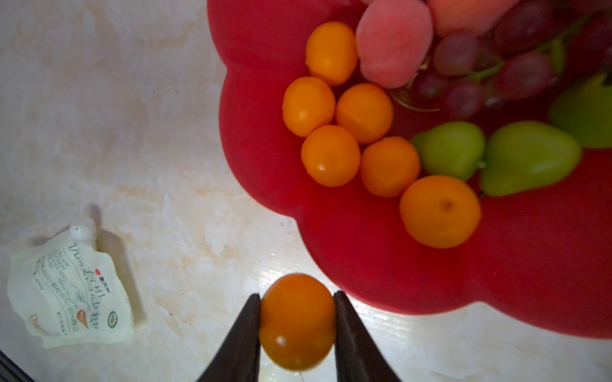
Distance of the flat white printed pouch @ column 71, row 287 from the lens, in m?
0.277 meters

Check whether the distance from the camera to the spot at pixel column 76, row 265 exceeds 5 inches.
yes

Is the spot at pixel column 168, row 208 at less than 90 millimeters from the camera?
no

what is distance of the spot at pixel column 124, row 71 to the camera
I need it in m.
0.221 meters

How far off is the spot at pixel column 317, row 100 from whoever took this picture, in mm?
120 millimeters

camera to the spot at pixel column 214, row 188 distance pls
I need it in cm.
19.6 centimeters

